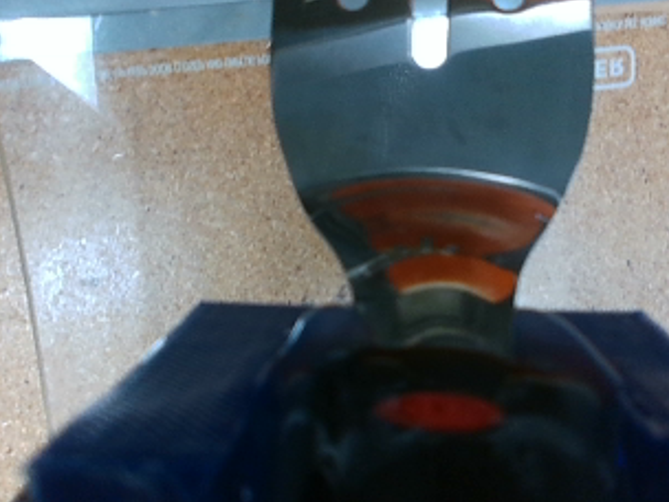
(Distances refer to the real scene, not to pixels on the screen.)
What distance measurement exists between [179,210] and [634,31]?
17.8 cm

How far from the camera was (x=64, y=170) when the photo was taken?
0.240m

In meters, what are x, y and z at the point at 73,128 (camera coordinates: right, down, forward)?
(-0.091, -0.043, 0.239)

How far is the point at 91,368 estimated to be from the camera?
24.3 centimetres

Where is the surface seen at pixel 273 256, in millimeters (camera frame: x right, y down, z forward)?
(-22, 2, 244)

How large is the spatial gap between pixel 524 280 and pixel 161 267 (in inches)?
5.23

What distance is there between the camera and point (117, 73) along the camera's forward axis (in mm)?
239

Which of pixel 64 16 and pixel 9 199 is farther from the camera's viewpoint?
pixel 9 199

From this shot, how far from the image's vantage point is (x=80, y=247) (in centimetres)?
24.1

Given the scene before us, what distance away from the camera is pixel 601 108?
0.247 meters

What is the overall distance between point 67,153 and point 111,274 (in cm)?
4.5

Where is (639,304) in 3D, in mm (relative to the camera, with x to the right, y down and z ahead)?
(114, 20, 251)

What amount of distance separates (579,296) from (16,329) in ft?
0.669

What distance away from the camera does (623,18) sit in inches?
9.67

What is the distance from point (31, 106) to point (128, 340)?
0.088 metres

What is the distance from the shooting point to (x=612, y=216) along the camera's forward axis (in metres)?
0.249

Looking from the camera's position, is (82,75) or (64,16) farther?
(82,75)

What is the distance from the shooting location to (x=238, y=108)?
0.241m

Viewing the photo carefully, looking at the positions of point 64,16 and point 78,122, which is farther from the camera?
point 78,122

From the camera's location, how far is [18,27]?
172 millimetres

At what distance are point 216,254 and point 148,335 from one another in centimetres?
3.8
